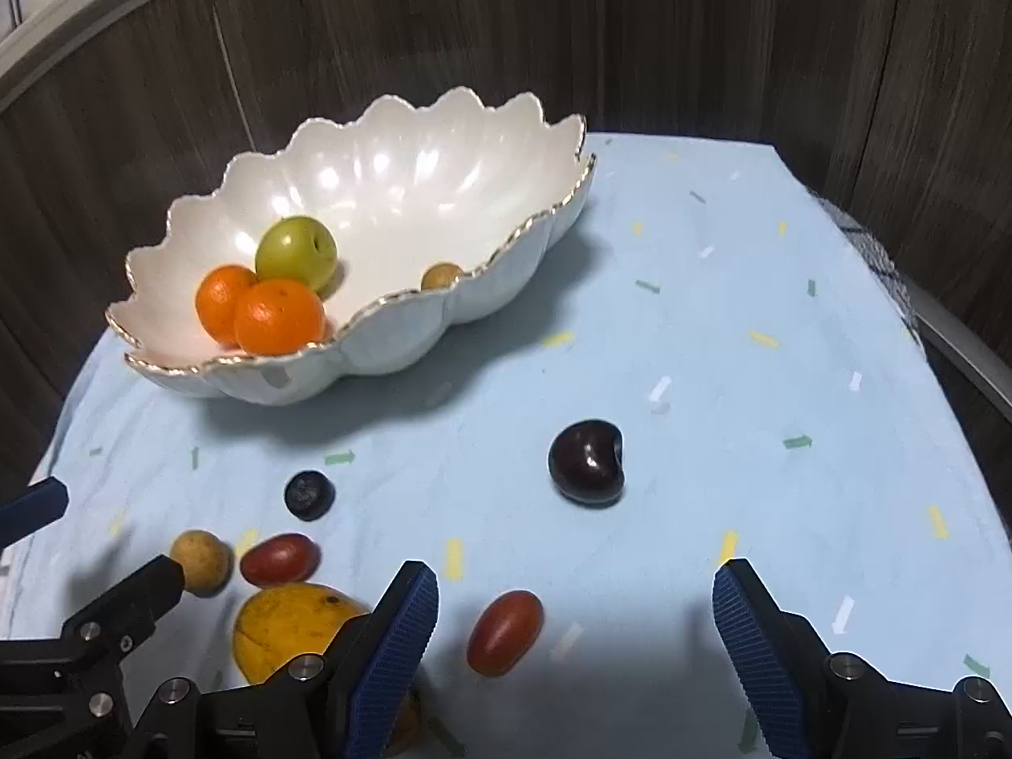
(1) More than 50mm wide: is that true of the dark cherry at [587, 472]?
Solution: No.
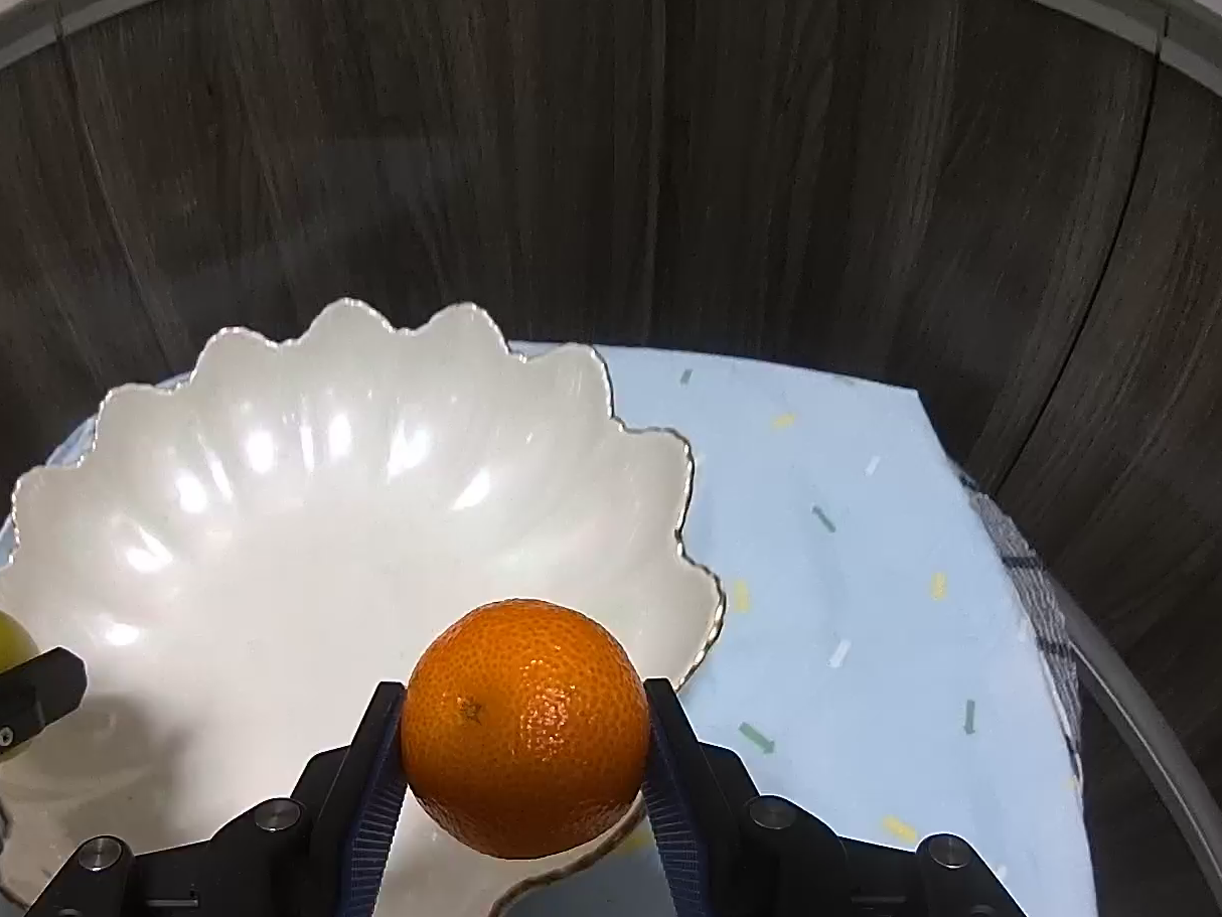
(2) More than 80mm wide: is that true of the small mandarin at [525, 723]?
Solution: No.
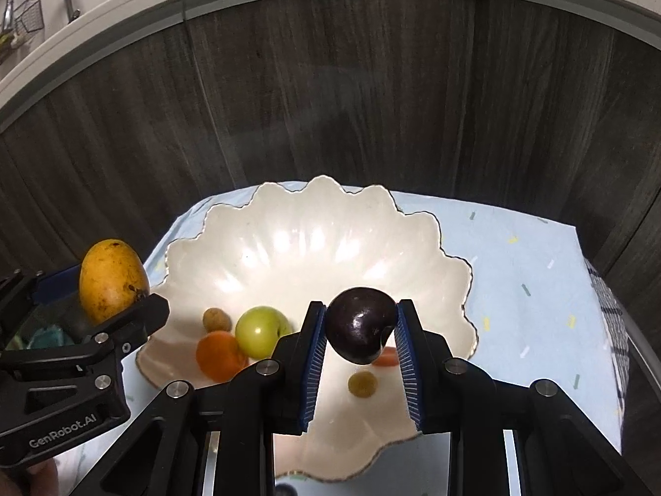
(3) More than 12mm wide: is that true of the dark plum at [362, 316]?
Solution: Yes.
